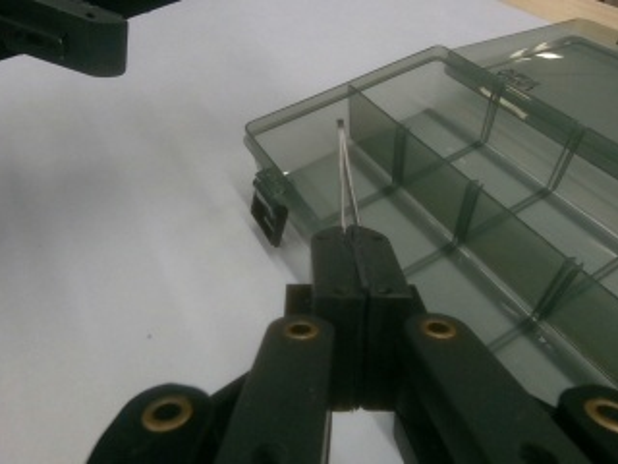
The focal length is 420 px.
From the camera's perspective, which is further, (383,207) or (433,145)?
(433,145)

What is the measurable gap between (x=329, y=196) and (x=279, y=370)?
179 millimetres

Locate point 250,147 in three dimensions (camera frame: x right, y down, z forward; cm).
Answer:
(-3.0, -4.3, 21.3)

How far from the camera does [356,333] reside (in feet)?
0.26

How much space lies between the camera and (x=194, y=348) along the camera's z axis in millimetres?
189

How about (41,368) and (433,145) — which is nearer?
(41,368)

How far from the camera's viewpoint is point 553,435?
48mm

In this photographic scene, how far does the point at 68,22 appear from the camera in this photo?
5.56 inches

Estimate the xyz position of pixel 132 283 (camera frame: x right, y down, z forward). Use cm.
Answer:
(-9.0, 2.6, 21.4)

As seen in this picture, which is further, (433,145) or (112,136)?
(112,136)

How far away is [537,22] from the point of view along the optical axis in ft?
1.08

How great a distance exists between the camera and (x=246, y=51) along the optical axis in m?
0.34

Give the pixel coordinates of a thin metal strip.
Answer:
(344, 174)

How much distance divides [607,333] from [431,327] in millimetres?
112

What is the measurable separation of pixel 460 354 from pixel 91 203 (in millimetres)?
246

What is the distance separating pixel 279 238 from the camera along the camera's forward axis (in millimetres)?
207

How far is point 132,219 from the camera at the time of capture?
24.2cm

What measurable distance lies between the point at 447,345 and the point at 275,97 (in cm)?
26.6
